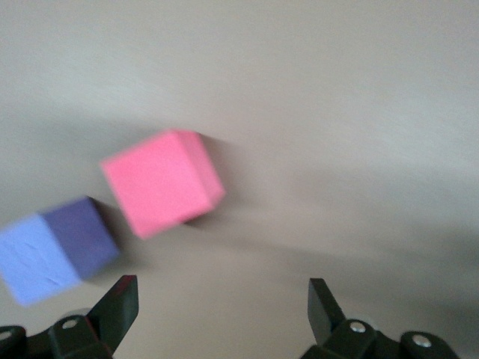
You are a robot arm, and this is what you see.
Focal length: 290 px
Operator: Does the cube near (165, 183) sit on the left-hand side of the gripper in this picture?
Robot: yes
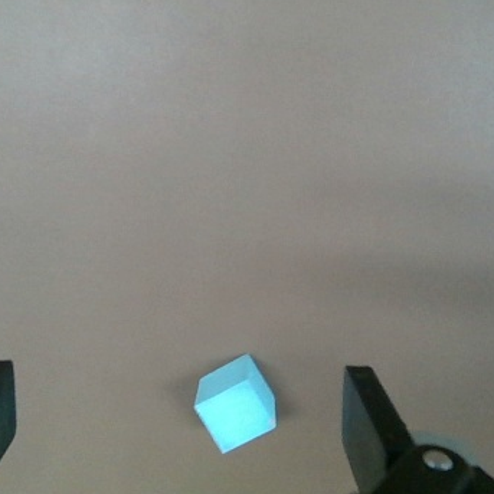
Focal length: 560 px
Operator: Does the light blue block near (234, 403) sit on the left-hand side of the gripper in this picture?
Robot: no
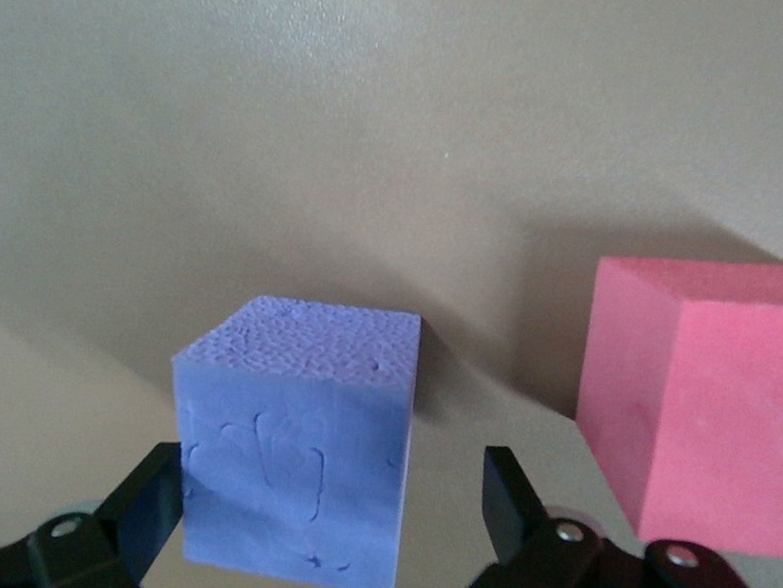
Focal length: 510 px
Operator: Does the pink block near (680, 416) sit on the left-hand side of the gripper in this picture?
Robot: no
